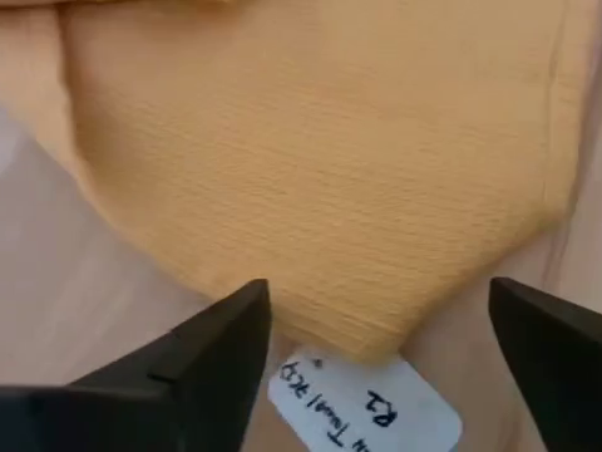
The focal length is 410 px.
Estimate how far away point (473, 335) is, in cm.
12.4
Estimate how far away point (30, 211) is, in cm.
13.9
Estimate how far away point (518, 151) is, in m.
0.140
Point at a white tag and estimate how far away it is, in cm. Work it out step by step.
Position in the image: (363, 404)
Edge pixels: (270, 400), (444, 400)
Apparent span = 444 - 270 = 174 px
True span ≈ 5.1 cm
Depth = focal length × true span / apparent span = 410 × 5.1 / 174 = 12.0 cm
